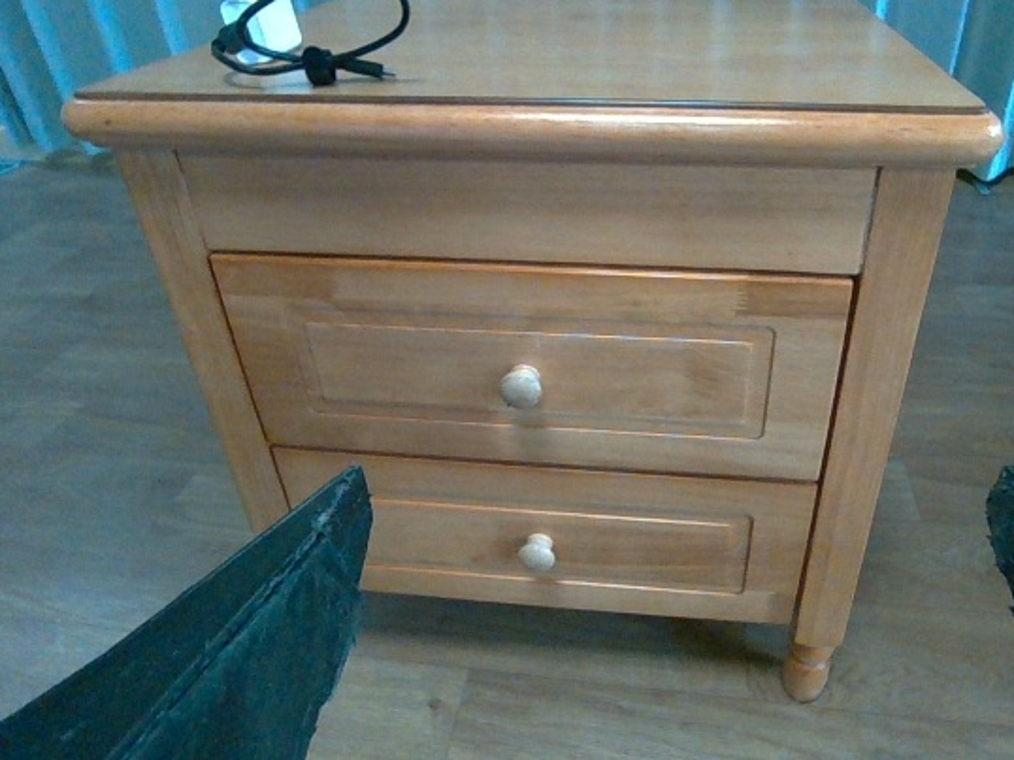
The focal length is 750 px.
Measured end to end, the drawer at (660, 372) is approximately 36.6 centimeters.
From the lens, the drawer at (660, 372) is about 44.3 centimeters away.
